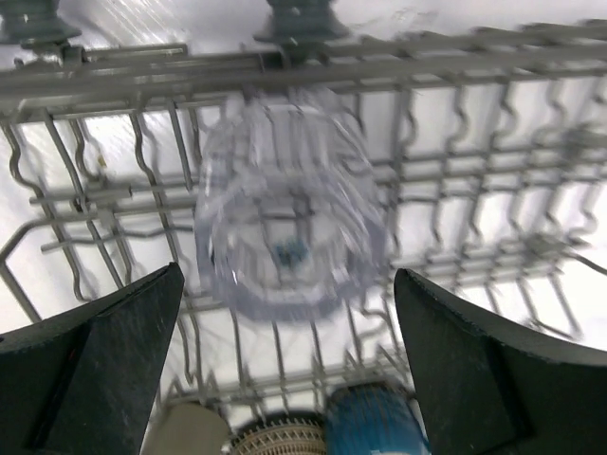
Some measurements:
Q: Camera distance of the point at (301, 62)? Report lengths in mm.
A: 109 mm.
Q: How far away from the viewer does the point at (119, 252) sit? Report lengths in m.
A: 0.230 m.
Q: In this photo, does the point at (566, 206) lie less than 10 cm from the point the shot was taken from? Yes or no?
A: No.
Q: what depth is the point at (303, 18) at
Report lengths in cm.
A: 10.3 cm.
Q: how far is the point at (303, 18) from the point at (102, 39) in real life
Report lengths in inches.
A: 4.5 in.
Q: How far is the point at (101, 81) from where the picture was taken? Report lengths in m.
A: 0.101 m.
